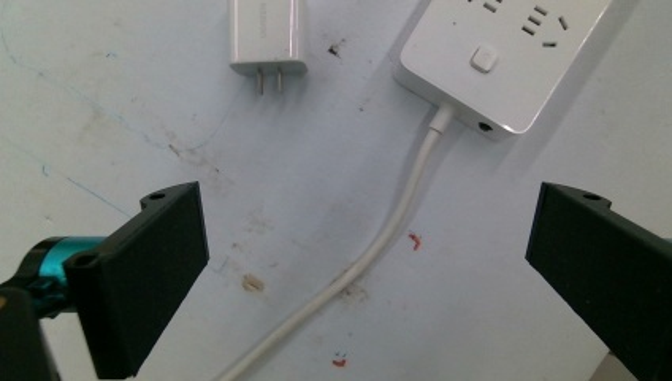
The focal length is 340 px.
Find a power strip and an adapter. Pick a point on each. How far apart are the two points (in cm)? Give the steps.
Power strip: pixel (490, 51), depth ≈ 19.1 cm
Adapter: pixel (267, 21), depth ≈ 20.0 cm
Offset across the image ≈ 12.9 cm
Depth offset = 20.0 − 19.1 = 0.9 cm
Total distance = √(offset across the image² + depth offset²) = √(12.9² + 0.9²) = 12.9 cm
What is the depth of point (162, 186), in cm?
23.3
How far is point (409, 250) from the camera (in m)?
0.225
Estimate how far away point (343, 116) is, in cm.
22.6
